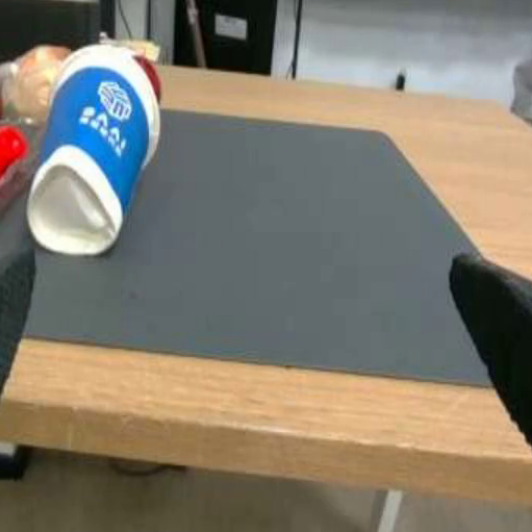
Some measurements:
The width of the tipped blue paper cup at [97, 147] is 7.9cm.
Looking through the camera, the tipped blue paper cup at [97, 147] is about 32.2cm away.
